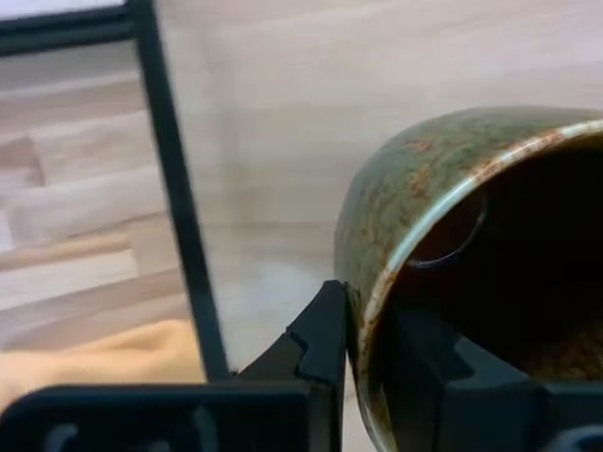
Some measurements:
point (8, 156) camera range:
337 mm
point (369, 403) distance to camera:
86 mm
direct distance point (8, 156)–point (437, 82):
334 mm
point (98, 55) behind point (374, 365) (depth):
252 mm
depth reading for point (381, 407):
90 mm
depth at point (437, 82):
240 mm
